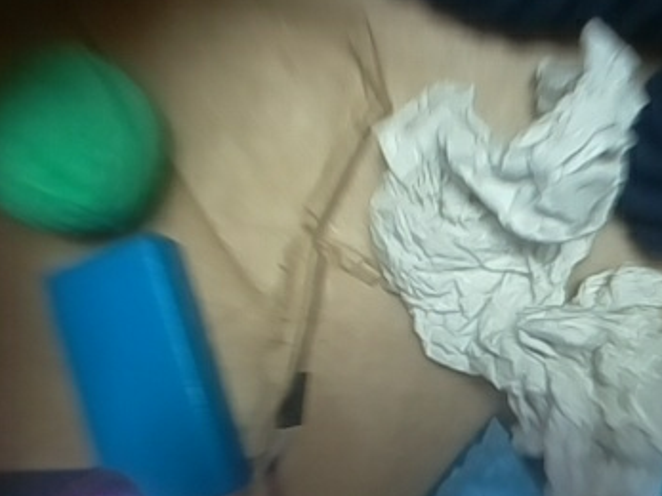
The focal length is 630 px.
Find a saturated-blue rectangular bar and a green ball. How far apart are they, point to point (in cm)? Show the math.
Saturated-blue rectangular bar: pixel (144, 367), depth ~ 14.0 cm
Green ball: pixel (63, 140), depth ~ 12.5 cm
Offset across the image ~ 4.9 cm
Depth offset = 14.0 - 12.5 = 1.5 cm
Total distance = sqrt(offset across the image**2 + depth offset**2) = sqrt(4.9**2 + 1.5**2) = 5.1 cm
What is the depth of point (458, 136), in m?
0.13
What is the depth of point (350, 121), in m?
0.15
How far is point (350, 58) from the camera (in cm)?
15.5
